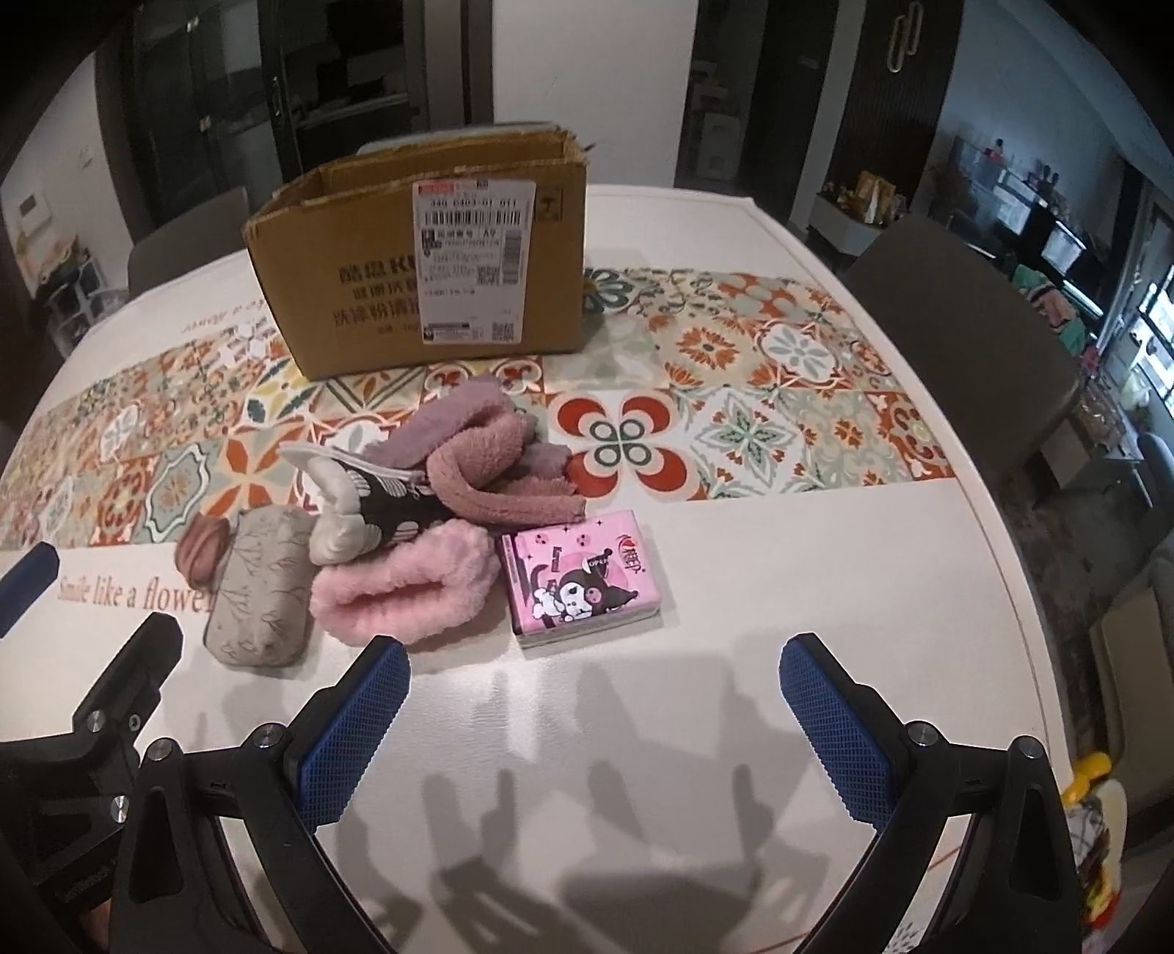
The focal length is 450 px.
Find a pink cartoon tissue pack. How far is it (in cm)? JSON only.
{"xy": [577, 577], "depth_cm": 20.7}
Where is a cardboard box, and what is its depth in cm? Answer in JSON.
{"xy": [336, 240], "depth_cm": 21.5}
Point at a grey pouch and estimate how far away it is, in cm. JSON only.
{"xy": [258, 624], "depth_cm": 18.0}
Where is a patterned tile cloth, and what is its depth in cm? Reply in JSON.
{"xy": [706, 385], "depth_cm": 32.4}
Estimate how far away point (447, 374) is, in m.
0.315
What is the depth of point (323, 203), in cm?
19.1
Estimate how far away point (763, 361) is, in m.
0.346
